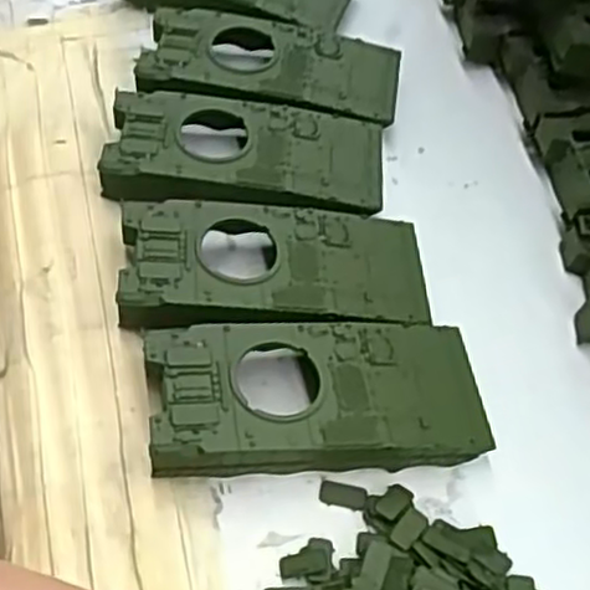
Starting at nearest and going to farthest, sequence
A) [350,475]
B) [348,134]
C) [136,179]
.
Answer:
[350,475], [136,179], [348,134]

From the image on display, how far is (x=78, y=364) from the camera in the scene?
0.268 meters

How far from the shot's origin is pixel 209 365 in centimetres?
25.4

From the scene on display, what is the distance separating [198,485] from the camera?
0.252 m

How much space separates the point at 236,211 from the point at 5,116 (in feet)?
0.392

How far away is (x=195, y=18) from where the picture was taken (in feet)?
1.172

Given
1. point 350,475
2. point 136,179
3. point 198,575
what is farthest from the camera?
point 136,179

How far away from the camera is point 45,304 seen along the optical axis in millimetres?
280

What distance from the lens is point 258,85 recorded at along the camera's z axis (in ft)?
1.120

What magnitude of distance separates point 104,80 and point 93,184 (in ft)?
0.222

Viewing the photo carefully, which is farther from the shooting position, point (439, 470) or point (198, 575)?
point (439, 470)

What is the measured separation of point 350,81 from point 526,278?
0.347 ft

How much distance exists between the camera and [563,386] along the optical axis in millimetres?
291

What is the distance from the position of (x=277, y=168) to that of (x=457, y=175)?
0.250 feet

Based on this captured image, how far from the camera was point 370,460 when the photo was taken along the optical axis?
25.7cm

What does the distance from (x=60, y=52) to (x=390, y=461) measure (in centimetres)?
23.6

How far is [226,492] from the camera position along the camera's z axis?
10.03 inches

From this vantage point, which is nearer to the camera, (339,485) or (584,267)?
(339,485)

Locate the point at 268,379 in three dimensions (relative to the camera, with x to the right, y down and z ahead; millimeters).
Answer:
(-10, 29, 279)

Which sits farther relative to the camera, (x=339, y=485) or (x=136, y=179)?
(x=136, y=179)

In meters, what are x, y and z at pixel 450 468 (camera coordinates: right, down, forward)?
(0.047, 0.055, 0.268)

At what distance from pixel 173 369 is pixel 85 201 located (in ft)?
0.309

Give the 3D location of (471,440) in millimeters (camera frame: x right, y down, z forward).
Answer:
(52, 45, 261)
